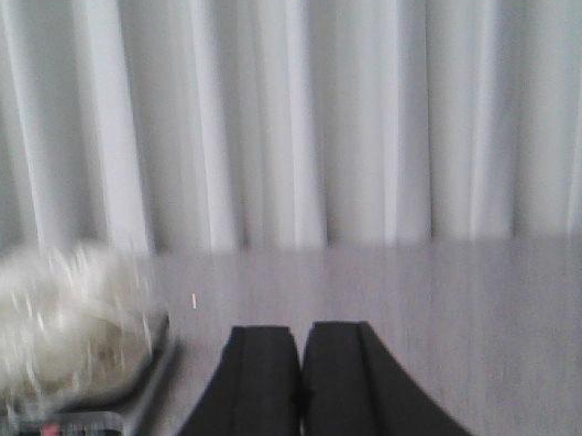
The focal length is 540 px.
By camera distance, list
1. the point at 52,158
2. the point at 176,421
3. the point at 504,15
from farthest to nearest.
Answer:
1. the point at 52,158
2. the point at 504,15
3. the point at 176,421

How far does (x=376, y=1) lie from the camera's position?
2.431 ft

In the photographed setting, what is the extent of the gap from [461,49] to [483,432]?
1.834 ft

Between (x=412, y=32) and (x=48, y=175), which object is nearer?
(x=412, y=32)

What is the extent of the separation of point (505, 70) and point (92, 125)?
23.22 inches

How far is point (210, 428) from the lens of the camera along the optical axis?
0.07 metres

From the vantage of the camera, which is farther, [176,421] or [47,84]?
[47,84]

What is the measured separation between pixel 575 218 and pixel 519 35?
0.904 feet

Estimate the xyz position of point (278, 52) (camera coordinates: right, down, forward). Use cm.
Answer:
(-1.7, -23.3, 76.3)

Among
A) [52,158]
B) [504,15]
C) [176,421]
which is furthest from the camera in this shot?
[52,158]

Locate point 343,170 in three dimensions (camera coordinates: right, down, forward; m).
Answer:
(0.079, -0.071, 0.809)

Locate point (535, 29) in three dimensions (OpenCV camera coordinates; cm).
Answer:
(33.3, -25.8, 74.7)

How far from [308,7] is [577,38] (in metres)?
0.36

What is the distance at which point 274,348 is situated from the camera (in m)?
0.10

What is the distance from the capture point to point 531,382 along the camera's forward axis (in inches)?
16.00

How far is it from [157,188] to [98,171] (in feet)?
0.30

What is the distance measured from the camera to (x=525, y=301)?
0.55 m

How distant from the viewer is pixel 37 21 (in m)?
0.75

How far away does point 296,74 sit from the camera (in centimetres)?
76.0

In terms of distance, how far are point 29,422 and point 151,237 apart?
1.549ft

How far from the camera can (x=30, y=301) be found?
15.08 inches

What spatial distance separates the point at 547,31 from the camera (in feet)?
2.44

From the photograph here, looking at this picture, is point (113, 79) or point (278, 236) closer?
point (113, 79)
